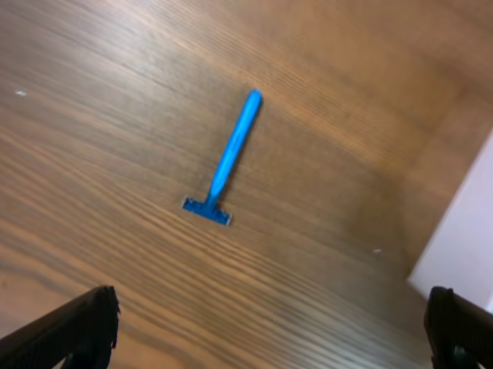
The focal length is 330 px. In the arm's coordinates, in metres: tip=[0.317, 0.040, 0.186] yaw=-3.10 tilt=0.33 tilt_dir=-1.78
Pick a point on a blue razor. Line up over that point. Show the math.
Blue razor: at (205, 208)
Going straight down, the gripper lands at: (253, 191)
Error right in the image: about -0.041 m
Error up in the image: about -0.012 m
Image right, in the arm's axes = (cos(yaw), sin(yaw)) = (cos(-3.10), sin(-3.10)) = (-0.999, -0.042)
Image up, in the arm's axes = (-sin(yaw), cos(yaw)) = (0.042, -0.999)
Move = error right * image right + error up * image up = -0.041 * (-0.999, -0.042) + (-0.012) * (0.042, -0.999) = (0.040, 0.014) m
New position = tip + move = (0.317, 0.040) + (0.040, 0.014) = (0.357, 0.054) m
Distance to move = sqrt(0.040^2 + 0.014^2) = 0.042 m
Lined up to begin with (within 0.02 m)? 0.042 >= 0.02, so no
